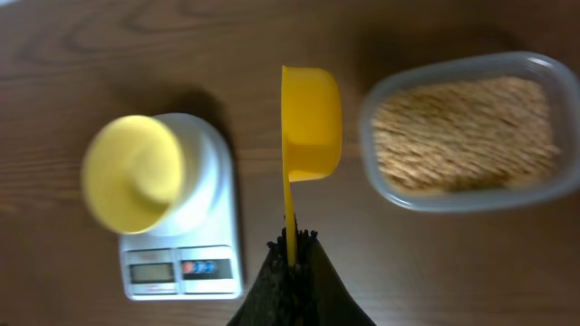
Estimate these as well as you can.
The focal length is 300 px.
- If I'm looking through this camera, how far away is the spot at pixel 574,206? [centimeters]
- 27.2 cm
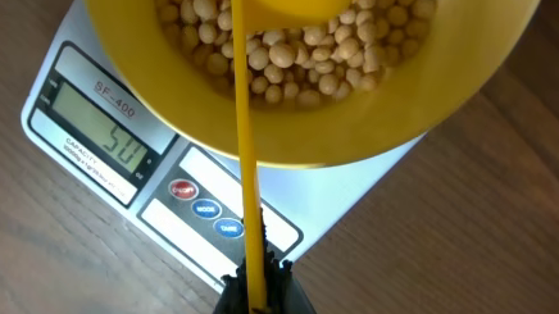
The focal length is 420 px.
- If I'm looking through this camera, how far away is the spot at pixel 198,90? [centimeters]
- 13.5 cm
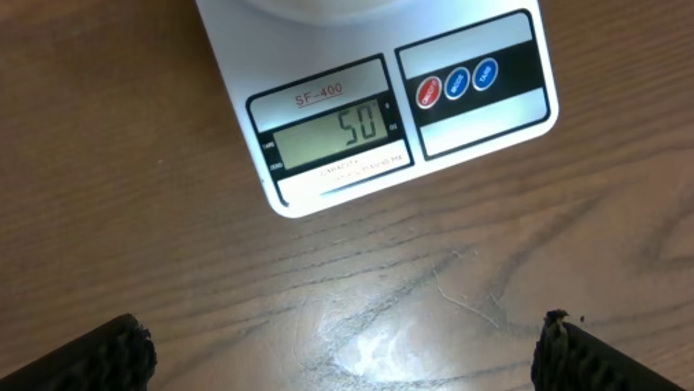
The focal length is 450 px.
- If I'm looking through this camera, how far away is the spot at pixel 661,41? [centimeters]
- 23.6 cm
